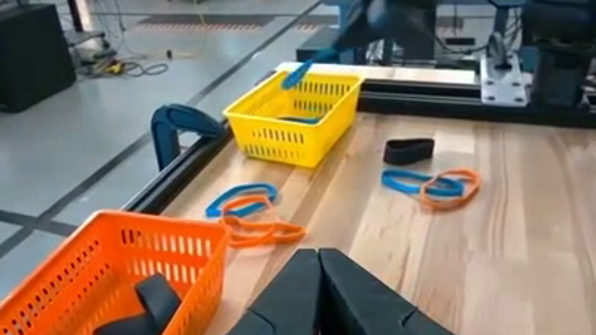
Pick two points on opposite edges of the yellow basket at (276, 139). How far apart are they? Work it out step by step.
True span ≈ 15.0 cm
Edges: (225, 116), (352, 122)
Apparent span = √((352 - 225)² + (122 - 116)²) = 127 px
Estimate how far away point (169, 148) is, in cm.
58.8
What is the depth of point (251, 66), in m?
3.618
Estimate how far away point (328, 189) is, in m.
0.477
